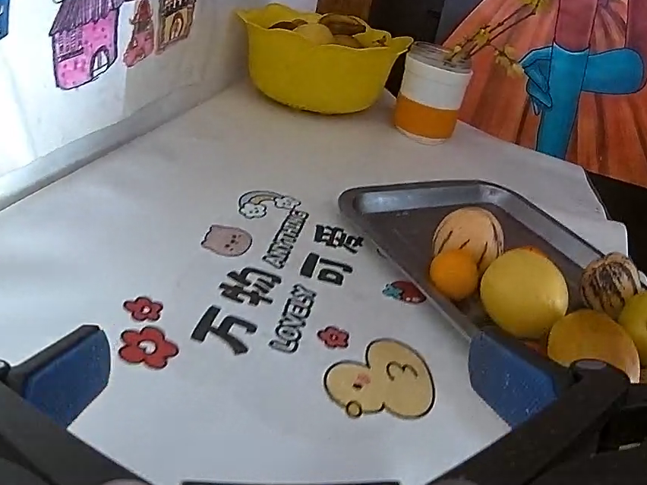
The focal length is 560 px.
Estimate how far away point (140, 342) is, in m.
0.272
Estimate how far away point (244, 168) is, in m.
0.493
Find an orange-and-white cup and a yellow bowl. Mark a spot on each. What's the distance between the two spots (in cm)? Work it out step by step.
Orange-and-white cup: at (434, 87), depth ≈ 63.0 cm
Yellow bowl: at (304, 74), depth ≈ 61.8 cm
Gap across the image ≈ 15.2 cm
Depth gap = 63.0 - 61.8 = 1.2 cm
Total distance = sqrt(gap across the image^2 + depth gap^2) = sqrt(15.2^2 + 1.2^2) = 15.2 cm
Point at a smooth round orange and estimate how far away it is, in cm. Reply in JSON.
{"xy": [456, 269], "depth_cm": 35.3}
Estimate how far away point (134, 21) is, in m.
0.420
